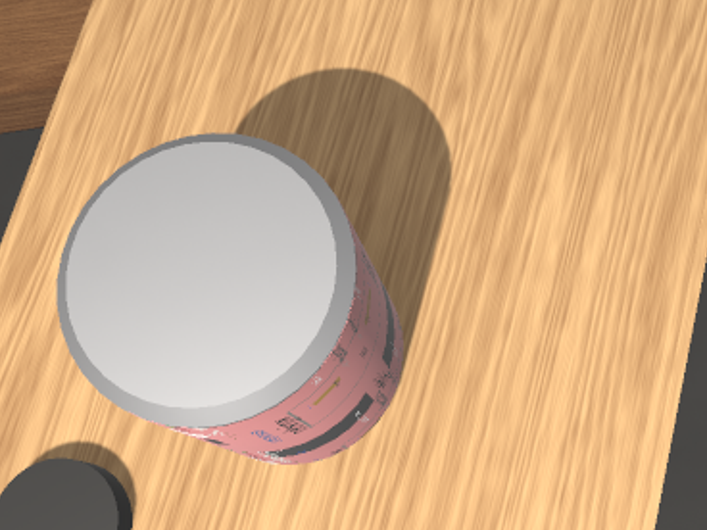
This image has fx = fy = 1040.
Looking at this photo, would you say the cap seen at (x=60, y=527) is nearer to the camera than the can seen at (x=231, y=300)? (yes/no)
no
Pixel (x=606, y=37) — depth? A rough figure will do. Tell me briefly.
Roughly 37 centimetres from the viewpoint.
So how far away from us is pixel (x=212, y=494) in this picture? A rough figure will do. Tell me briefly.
Looks like 35 centimetres.
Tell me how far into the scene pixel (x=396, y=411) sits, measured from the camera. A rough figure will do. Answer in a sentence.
It's about 35 centimetres away.
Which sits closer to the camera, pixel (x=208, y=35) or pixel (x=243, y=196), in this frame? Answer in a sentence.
Pixel (x=243, y=196) is closer to the camera.
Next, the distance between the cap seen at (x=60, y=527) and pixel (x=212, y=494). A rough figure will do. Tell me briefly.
About 5 centimetres.
